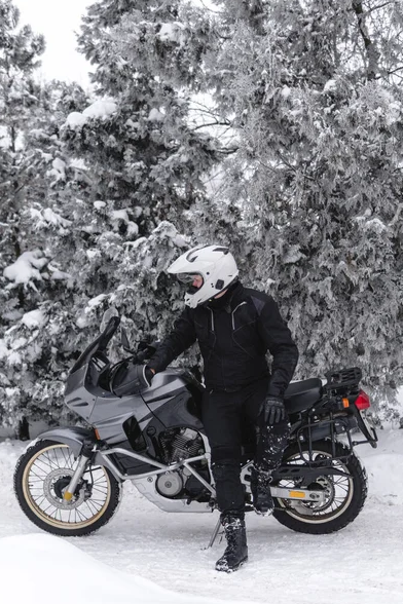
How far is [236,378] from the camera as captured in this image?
4223 mm

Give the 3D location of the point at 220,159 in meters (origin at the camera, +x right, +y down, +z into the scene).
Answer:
(0.22, -1.65, 7.30)

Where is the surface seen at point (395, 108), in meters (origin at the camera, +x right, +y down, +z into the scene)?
(1.63, -1.63, 5.28)

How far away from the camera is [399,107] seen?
5284 mm

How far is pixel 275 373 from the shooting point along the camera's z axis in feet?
13.2

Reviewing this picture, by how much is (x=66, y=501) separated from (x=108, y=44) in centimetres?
514

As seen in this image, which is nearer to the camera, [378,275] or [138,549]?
[138,549]

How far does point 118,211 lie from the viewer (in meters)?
7.46

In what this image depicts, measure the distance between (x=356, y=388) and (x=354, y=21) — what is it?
13.2ft

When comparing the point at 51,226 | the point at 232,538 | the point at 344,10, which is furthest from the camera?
the point at 51,226

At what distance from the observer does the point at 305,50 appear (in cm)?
640

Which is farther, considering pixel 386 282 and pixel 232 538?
pixel 386 282

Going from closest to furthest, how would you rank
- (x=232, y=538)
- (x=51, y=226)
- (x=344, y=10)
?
(x=232, y=538) → (x=344, y=10) → (x=51, y=226)

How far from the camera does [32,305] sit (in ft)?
28.0

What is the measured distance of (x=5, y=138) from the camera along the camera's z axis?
908cm

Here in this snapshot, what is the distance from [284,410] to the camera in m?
3.92

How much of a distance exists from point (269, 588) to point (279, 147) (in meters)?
3.98

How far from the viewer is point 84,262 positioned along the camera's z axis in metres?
7.41

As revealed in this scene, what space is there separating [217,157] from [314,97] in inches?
75.6

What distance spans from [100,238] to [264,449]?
153 inches

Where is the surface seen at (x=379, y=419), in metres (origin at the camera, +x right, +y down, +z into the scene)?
(2.02, 1.34, 7.14)

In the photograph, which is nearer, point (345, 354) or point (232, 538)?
point (232, 538)

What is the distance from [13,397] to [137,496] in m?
2.83
